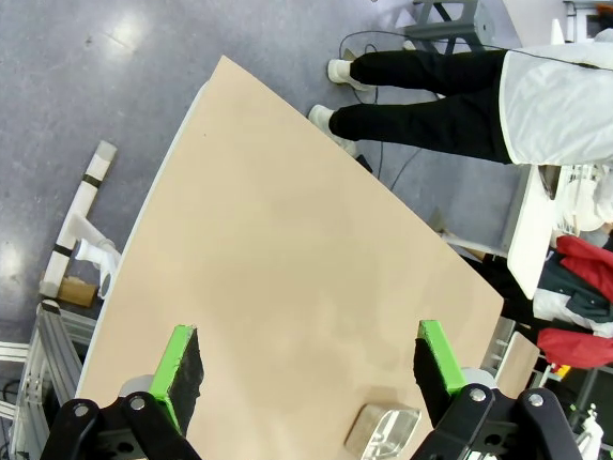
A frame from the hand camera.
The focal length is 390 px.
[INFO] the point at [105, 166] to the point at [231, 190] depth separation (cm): 61.1
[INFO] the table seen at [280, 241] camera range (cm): 48.5
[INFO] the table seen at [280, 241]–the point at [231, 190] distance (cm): 9.8
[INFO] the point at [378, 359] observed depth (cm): 69.3
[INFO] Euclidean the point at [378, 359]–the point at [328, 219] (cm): 31.9
